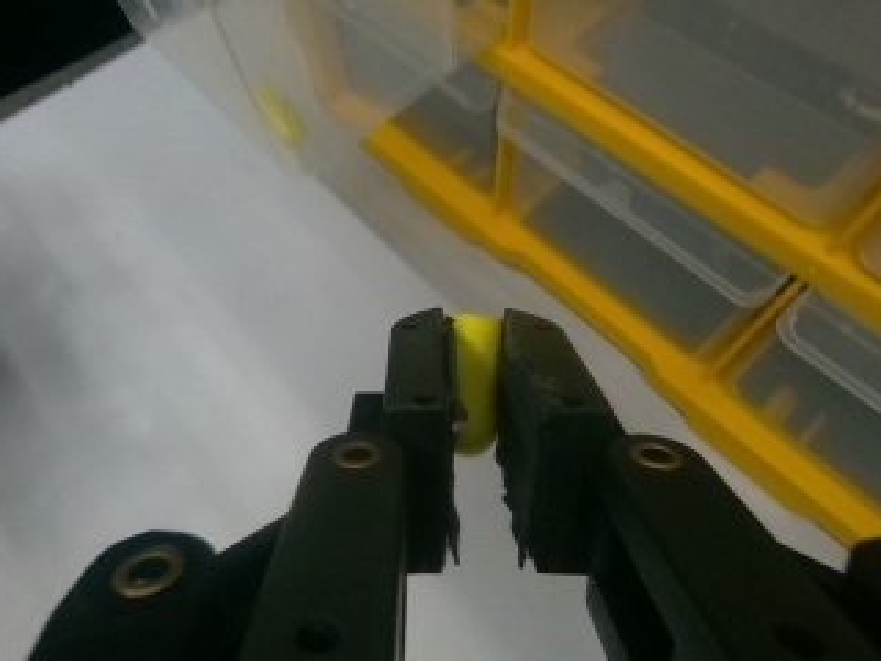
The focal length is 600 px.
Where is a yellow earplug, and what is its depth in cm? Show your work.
Position in the image: (483, 370)
Endpoints: (476, 315), (476, 455)
Size in the image = 455 - 315 = 140 px
Real size ≈ 2.4 cm
Distance from the camera = focal length × real size / size in the image = 600 × 2.4 / 140 = 10.3 cm
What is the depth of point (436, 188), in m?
0.30
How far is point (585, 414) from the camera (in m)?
0.07
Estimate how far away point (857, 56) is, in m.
0.13
